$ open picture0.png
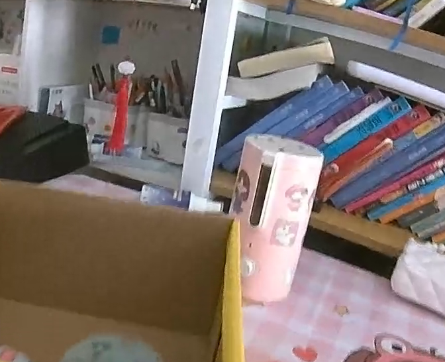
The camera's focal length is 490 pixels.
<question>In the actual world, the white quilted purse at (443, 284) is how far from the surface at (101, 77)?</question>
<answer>0.749 metres</answer>
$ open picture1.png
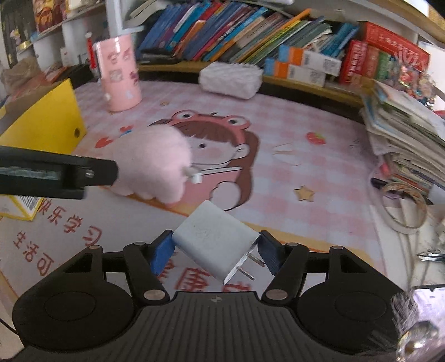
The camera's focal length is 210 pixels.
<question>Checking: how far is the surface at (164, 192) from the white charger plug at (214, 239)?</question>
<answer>0.090 metres</answer>
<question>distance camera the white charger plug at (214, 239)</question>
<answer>0.129 metres</answer>
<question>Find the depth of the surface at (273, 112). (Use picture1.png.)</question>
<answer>0.376 metres</answer>
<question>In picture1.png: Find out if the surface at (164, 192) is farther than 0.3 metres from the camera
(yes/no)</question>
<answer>no</answer>
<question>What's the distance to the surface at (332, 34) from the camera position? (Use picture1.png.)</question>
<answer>0.341 metres</answer>
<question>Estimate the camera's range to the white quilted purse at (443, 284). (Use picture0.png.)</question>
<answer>0.542 metres</answer>
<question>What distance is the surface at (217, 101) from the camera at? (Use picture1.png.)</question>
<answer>0.405 metres</answer>
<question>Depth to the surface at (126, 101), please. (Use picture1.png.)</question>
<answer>0.382 metres</answer>
